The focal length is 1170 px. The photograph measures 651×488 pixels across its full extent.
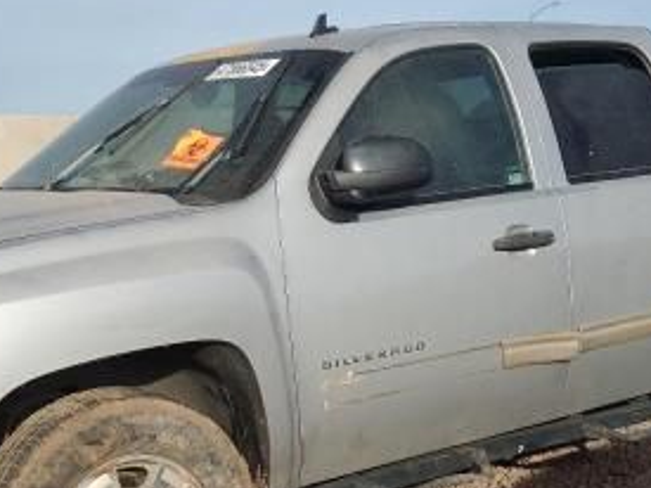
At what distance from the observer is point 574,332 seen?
14.1ft

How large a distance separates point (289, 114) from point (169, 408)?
1.11 metres

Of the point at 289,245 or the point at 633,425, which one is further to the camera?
the point at 633,425

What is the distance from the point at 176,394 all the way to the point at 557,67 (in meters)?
2.08

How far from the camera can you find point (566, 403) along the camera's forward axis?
4405mm

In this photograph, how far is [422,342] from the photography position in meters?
3.86

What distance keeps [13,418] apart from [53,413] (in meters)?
0.17

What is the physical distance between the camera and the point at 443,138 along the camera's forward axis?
165 inches

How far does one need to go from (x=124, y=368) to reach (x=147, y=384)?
0.45 ft

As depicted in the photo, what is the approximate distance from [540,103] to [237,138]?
48.1 inches

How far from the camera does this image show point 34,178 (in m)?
4.44

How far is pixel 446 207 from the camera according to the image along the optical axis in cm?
400

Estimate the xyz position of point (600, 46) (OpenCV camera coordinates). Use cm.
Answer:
(111, -79, 490)

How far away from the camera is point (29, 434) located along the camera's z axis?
10.3 ft

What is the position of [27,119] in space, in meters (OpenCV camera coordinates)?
(-4.05, -1.68, 15.88)

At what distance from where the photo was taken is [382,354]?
3767mm

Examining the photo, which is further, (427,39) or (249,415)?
(427,39)

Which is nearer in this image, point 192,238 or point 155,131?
point 192,238

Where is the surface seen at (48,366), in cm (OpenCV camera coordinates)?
(-75, 33, 311)

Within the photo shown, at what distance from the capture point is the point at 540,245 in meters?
4.18

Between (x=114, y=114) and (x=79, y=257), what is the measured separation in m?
1.50
